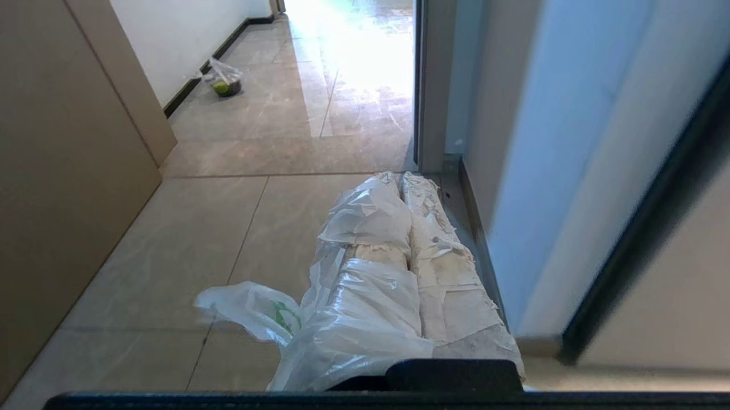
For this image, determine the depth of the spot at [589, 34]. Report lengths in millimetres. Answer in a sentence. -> Seen from the camera, the spot at [589, 34] lies at a depth of 454 millimetres.
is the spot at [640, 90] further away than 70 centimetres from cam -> no
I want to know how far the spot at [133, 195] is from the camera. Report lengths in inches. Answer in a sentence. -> Relative to the camera, the spot at [133, 195] sits at a depth of 47.1 inches.
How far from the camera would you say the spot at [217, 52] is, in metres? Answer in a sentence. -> The camera sees the spot at [217, 52] at a depth of 2.216 metres.
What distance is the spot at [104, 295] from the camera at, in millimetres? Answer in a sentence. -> The camera is separated from the spot at [104, 295] by 987 millimetres.
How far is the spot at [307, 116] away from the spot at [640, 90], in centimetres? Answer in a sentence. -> The distance from the spot at [307, 116] to the spot at [640, 90] is 137.8 centimetres.
